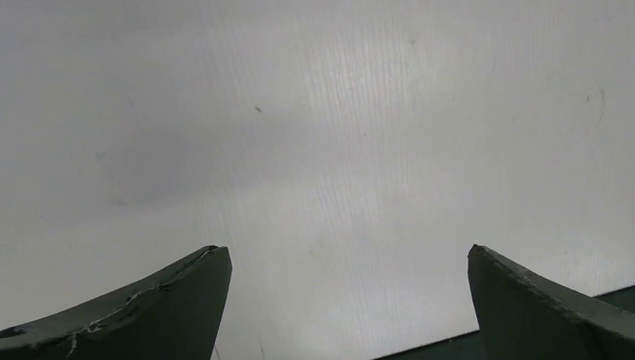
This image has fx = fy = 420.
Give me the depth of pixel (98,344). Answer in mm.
The depth is 74 millimeters.
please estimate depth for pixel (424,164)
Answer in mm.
Depth: 367 millimeters.
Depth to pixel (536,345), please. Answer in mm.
Its depth is about 87 millimeters.
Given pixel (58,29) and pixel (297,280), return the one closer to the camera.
Pixel (58,29).
